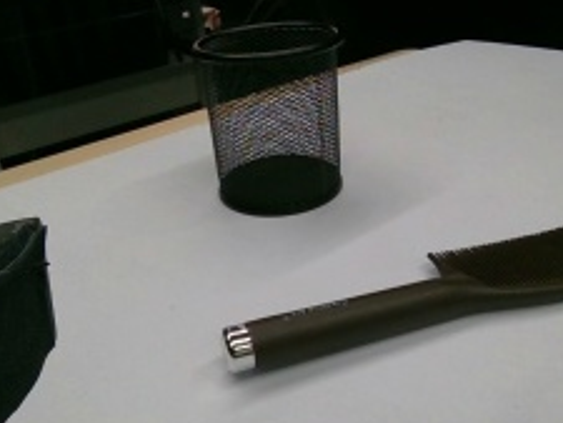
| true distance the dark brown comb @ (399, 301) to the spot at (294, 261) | 7.6 cm |
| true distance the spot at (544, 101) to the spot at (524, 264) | 28.1 cm |
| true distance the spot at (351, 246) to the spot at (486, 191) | 10.6 cm |
